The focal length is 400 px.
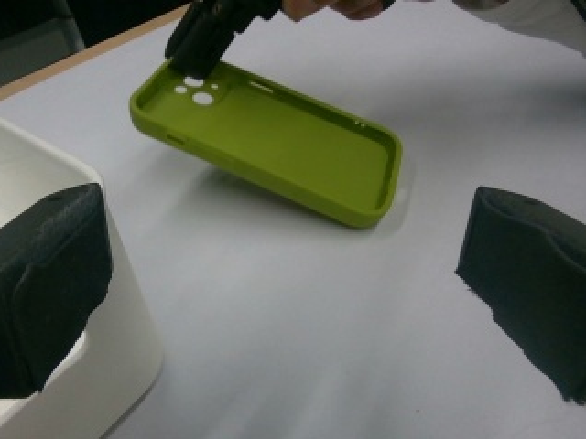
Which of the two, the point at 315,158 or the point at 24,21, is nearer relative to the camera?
the point at 315,158

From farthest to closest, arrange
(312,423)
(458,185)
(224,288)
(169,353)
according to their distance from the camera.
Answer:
(458,185) → (224,288) → (169,353) → (312,423)

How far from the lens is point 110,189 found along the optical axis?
26.2cm

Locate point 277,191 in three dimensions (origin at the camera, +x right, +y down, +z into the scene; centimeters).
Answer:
(-0.9, -1.5, 21.6)

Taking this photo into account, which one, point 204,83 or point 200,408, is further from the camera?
point 204,83

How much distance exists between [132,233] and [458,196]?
0.192 m

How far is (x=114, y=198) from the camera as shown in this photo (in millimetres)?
254

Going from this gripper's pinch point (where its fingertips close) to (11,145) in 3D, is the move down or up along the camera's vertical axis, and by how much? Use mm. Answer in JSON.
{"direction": "up", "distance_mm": 31}

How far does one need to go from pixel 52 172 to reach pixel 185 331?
0.090 m

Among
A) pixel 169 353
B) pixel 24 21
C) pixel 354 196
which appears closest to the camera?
pixel 169 353

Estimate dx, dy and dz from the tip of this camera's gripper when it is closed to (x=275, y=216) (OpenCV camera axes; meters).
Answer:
(-0.011, -0.004, 0.122)

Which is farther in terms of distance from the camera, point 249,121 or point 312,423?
point 249,121

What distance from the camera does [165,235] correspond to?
227mm

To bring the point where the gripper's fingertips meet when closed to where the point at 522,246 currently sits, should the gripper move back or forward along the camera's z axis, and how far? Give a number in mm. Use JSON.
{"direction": "back", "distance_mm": 32}

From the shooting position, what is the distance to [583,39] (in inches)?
11.21

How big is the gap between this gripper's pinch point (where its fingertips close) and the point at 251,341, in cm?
8.4

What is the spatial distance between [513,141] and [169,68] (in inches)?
9.07

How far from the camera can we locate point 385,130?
25.7cm

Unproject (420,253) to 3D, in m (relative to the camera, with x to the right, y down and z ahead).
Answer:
(0.064, 0.017, 0.210)

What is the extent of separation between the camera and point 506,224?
3.26 inches

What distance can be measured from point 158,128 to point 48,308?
162 mm

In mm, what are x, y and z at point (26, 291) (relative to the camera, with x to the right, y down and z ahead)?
(-42, 11, 59)

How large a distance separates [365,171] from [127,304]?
16.1cm

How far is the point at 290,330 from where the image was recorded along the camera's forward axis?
0.179 m

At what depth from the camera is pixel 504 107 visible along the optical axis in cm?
31.2

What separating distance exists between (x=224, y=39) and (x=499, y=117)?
20.4 centimetres

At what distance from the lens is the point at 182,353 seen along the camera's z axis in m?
0.171
